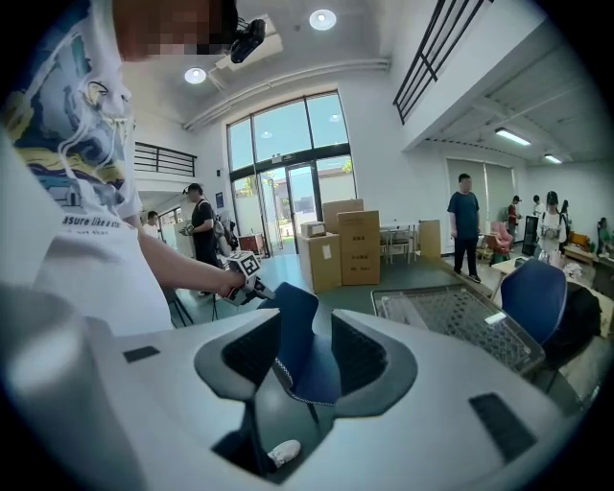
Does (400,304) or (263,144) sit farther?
(263,144)

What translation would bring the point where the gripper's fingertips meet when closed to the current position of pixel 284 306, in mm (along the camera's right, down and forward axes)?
(-89, 234, 520)

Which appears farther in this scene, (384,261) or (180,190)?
(180,190)

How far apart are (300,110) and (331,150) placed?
5.186ft

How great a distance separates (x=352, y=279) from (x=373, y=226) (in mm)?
842

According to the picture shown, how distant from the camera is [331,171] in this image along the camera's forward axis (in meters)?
3.501

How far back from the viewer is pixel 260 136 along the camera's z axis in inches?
142.83

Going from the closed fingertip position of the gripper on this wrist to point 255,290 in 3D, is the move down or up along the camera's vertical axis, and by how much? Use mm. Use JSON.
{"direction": "down", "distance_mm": 100}

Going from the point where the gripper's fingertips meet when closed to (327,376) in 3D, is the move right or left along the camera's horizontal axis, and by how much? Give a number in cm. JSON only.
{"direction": "right", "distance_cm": 10.6}

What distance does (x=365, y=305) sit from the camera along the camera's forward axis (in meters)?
1.630

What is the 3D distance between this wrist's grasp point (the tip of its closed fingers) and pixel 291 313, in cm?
60.2

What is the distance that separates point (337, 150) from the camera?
3260mm

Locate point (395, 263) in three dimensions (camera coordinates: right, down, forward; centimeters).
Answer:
(186.4, 40.8, 270.0)

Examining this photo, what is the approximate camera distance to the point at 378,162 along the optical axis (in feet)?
9.685

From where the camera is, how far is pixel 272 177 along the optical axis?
13.137 ft

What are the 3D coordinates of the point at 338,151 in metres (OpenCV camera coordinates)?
(0.826, -2.319, 3.266)

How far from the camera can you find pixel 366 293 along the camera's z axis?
6.085 ft

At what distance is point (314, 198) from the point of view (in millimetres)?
3705

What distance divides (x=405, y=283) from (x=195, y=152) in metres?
6.761

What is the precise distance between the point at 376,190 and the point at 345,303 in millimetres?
2715

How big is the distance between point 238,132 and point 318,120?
253.9 centimetres

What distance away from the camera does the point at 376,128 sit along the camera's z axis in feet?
9.050

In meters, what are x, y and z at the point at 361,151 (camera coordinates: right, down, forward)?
(1.330, -2.190, 3.002)

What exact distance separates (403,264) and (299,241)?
7.070 feet

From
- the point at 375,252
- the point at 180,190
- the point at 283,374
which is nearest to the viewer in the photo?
the point at 283,374

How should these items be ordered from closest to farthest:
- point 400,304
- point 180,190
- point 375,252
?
1. point 400,304
2. point 375,252
3. point 180,190
